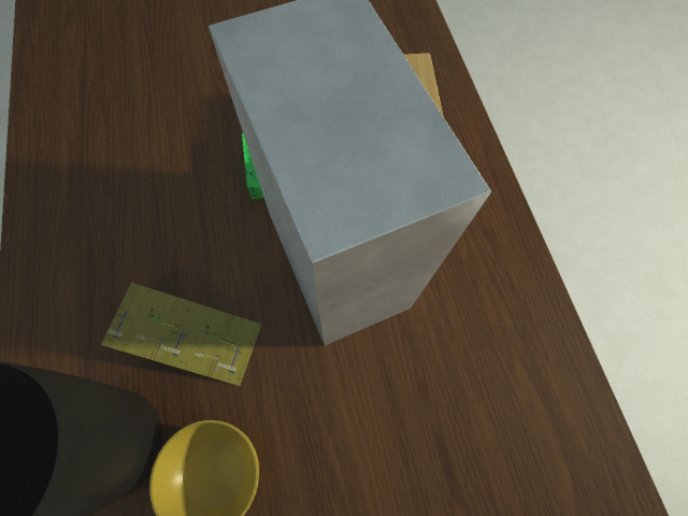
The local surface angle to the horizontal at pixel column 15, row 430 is 87°.
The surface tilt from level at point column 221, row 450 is 0°.
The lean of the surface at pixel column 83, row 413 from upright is 1°.
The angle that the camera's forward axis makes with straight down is 21°.
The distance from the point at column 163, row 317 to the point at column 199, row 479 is 6 inches.
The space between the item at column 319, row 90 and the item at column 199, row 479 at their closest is 4 inches.
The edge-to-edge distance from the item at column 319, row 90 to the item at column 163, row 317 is 2 inches.
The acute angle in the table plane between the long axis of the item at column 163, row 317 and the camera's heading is 78°.
